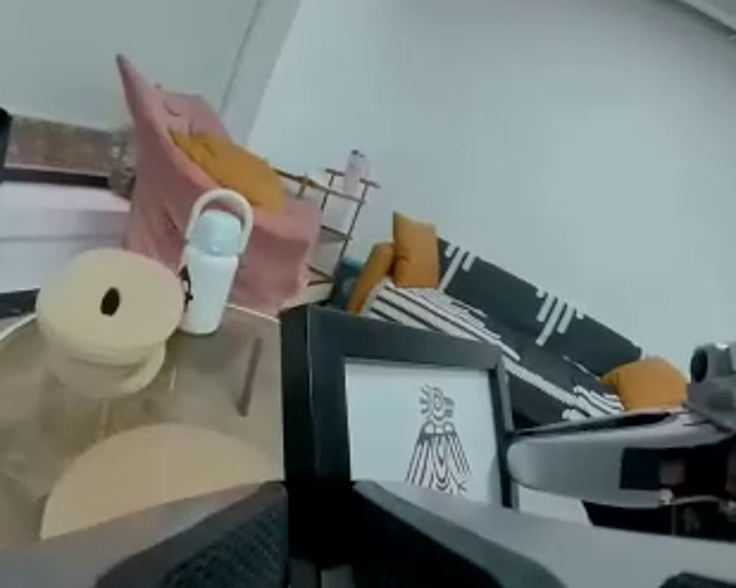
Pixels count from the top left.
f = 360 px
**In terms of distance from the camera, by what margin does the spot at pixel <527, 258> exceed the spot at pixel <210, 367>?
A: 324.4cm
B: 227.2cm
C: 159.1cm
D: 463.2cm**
C

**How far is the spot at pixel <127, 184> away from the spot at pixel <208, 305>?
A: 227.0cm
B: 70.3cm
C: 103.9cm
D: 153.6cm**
C

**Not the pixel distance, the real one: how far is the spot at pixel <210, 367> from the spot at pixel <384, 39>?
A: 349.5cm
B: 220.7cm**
B

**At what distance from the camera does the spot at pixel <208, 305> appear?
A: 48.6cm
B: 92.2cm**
A

